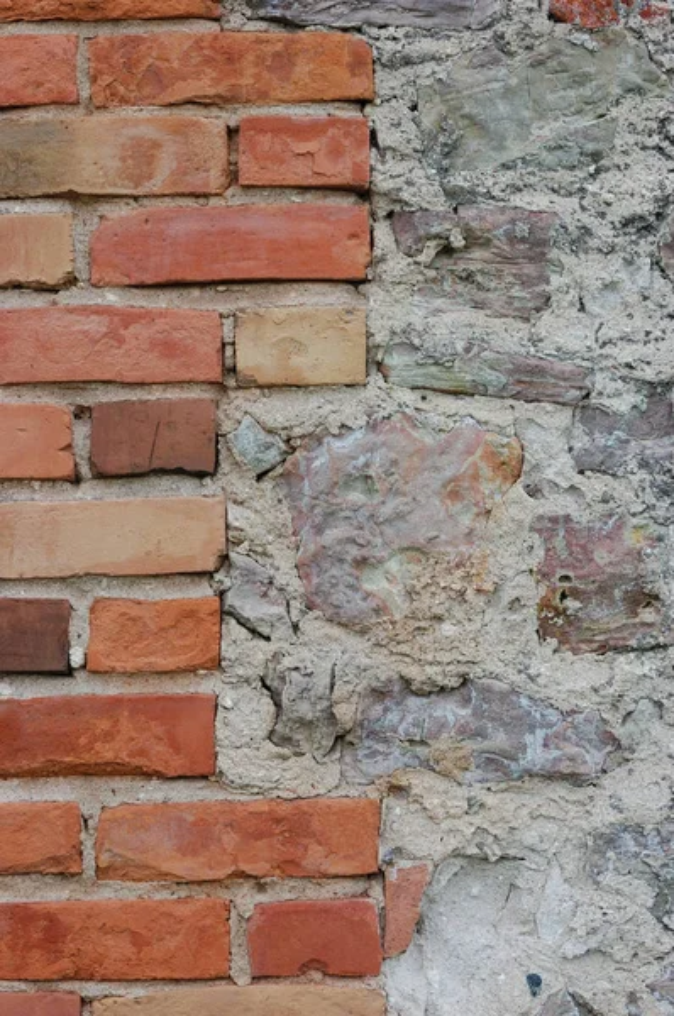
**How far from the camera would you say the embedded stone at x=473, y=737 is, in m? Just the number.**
1.44

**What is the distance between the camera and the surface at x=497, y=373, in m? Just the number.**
1.44

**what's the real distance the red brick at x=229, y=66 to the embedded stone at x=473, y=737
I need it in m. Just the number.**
0.61

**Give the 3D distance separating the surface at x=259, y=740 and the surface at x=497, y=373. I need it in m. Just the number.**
0.37

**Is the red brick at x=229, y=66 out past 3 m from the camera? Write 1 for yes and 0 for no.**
0

